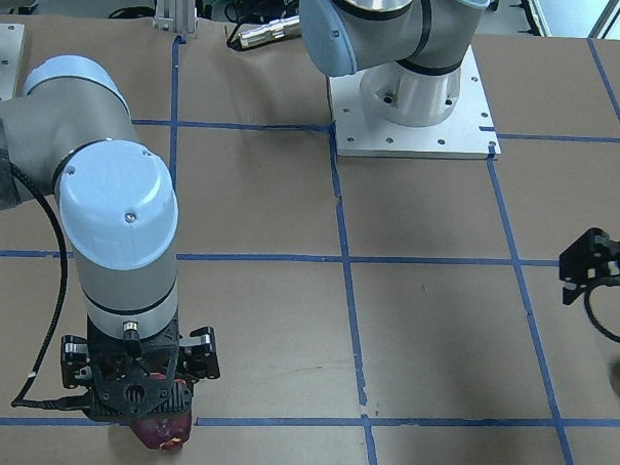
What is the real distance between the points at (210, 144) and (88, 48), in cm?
27.9
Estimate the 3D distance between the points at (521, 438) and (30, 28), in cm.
96.7
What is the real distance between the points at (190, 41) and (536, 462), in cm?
82.8
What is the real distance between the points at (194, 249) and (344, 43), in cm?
32.8
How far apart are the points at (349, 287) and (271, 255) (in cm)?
11.6
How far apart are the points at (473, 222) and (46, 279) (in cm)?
60.7
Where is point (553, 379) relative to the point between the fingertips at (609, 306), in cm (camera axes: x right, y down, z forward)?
1.8, 9.0, 16.4
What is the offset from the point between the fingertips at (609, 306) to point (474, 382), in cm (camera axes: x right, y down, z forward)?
-8.3, 9.4, 16.1
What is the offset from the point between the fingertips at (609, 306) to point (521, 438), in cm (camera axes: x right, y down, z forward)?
-4.0, 15.8, 12.3
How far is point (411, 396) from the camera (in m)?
0.884
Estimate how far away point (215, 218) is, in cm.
100.4
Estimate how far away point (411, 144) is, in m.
1.083
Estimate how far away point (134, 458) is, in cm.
82.7
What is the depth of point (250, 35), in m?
1.173
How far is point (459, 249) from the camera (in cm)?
99.8
